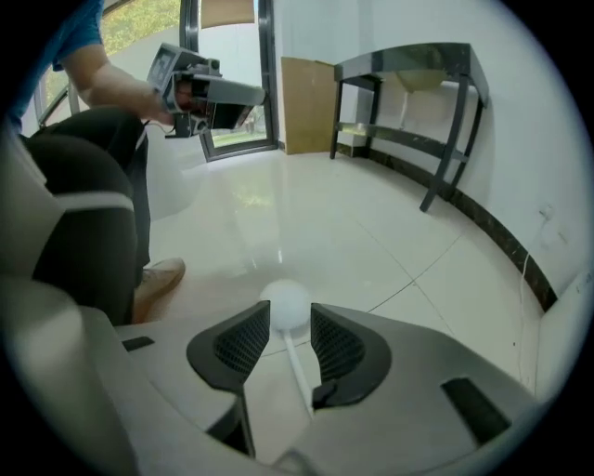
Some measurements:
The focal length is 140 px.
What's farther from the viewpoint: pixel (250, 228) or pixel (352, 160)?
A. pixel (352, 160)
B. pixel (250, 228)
A

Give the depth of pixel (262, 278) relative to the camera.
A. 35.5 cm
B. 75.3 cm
A

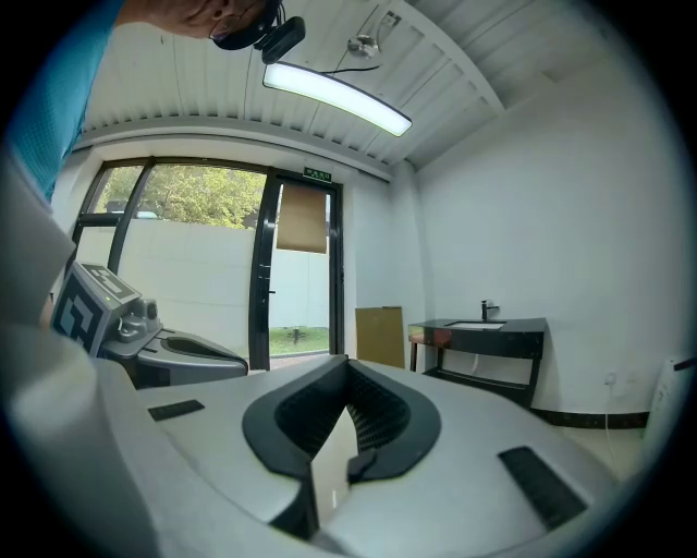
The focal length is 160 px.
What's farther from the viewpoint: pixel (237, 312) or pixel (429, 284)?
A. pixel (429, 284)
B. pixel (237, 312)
A

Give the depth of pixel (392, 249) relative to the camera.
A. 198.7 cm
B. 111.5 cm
A

